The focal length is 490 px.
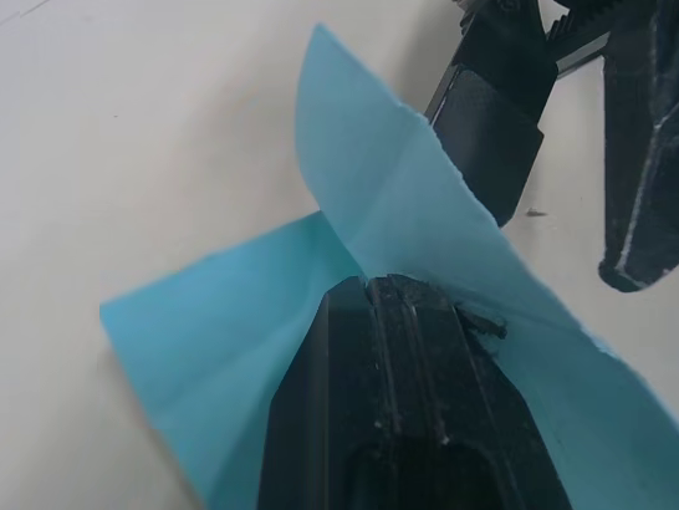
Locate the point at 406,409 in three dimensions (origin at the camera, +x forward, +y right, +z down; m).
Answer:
(0.058, 0.008, 0.018)

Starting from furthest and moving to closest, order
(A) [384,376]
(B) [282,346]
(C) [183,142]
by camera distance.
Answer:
(C) [183,142] > (B) [282,346] > (A) [384,376]

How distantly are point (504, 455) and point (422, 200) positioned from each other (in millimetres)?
47

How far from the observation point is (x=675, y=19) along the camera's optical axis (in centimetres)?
6.4

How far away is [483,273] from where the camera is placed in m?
0.08

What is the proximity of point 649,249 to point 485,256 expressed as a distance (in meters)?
0.02

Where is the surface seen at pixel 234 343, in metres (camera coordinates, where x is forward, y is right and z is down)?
(0.097, -0.021, 0.018)

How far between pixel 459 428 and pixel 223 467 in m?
0.05

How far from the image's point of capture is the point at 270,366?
9.4 centimetres

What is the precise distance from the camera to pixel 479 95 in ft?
0.34

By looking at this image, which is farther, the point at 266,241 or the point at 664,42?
the point at 266,241

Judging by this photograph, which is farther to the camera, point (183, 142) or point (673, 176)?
point (183, 142)

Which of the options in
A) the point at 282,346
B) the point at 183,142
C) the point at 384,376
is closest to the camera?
the point at 384,376

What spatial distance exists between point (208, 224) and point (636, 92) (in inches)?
3.77

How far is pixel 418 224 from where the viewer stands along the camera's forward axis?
8.9cm

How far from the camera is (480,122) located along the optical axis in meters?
0.10

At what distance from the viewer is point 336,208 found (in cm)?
10.2

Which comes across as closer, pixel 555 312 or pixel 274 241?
pixel 555 312

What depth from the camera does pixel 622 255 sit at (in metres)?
0.06

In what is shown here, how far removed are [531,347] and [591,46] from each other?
0.254ft

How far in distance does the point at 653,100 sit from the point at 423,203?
38 millimetres

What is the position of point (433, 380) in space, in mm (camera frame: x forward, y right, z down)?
(61, 12, 16)

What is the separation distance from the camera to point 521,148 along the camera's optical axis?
0.11m
